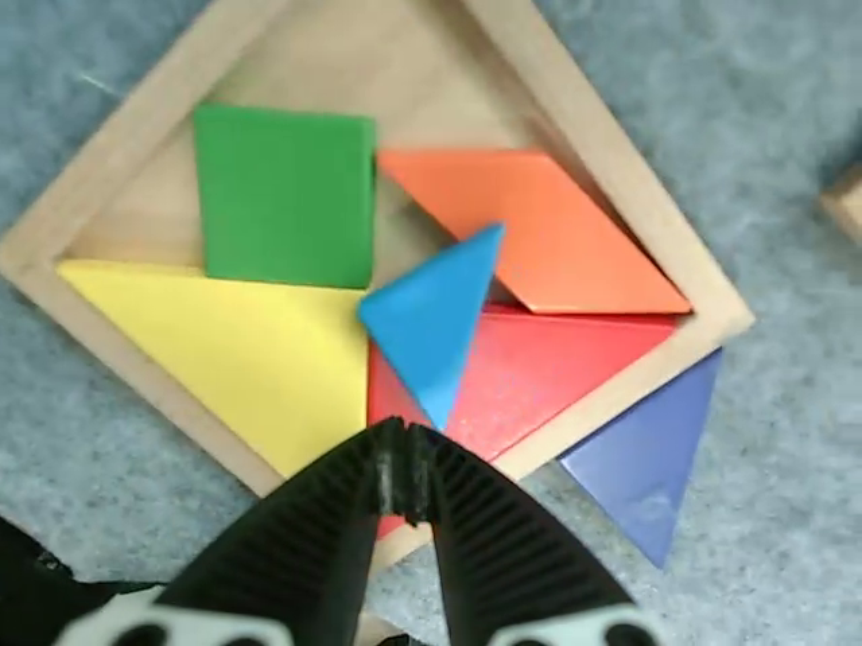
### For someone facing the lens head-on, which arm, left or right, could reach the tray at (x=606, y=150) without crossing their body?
Left

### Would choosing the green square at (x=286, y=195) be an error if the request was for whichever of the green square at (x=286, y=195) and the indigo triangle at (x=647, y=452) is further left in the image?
No

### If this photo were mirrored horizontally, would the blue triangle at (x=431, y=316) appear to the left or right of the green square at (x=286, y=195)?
Left

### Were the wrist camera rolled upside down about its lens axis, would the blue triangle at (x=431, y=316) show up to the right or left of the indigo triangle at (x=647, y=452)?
Right

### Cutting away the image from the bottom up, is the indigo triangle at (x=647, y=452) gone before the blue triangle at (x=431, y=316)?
Yes

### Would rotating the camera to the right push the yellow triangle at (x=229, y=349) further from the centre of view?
Yes

